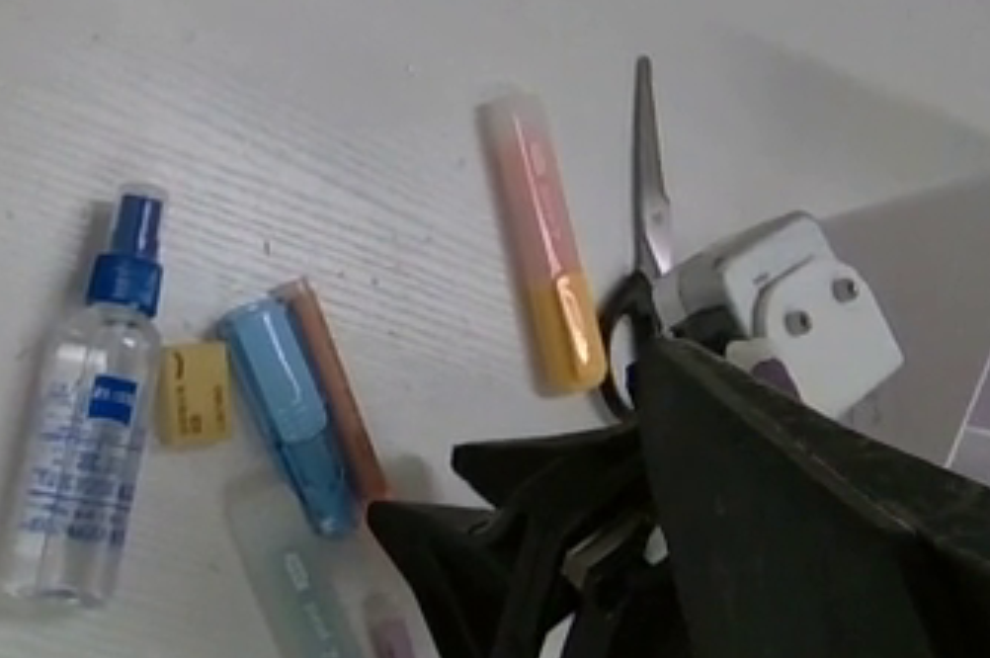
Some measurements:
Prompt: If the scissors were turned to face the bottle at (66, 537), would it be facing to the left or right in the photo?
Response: left

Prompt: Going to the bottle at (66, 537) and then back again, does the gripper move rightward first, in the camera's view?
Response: no

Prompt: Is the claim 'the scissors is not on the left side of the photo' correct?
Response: yes

